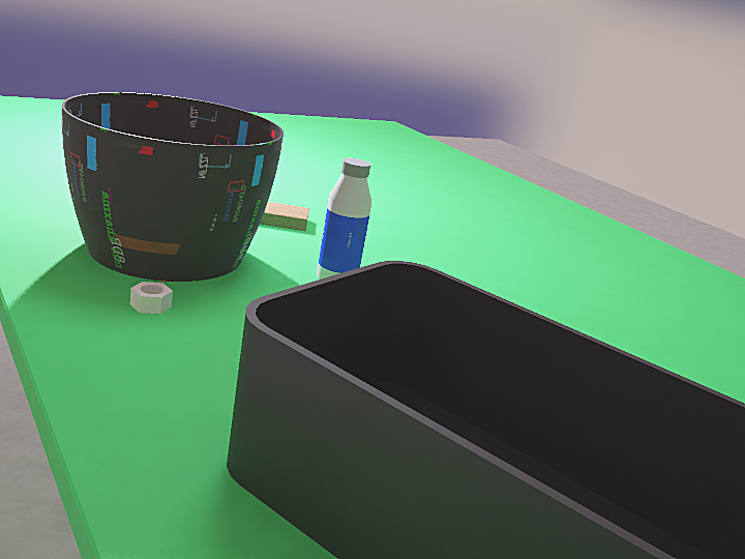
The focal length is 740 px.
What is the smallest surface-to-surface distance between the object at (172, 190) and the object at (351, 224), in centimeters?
around 6.0 cm
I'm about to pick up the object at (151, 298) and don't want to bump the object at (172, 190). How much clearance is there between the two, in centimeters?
around 3.5 cm
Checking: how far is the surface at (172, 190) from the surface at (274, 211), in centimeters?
around 28.0 cm
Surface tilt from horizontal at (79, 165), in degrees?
around 83°
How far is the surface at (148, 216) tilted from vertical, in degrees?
around 11°
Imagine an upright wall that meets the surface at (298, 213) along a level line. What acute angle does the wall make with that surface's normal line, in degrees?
around 2°
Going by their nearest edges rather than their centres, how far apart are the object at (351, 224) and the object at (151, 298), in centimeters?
around 18.3 cm
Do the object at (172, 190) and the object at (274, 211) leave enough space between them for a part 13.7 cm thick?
no
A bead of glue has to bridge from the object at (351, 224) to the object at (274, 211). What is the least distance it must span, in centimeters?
around 12.1 cm
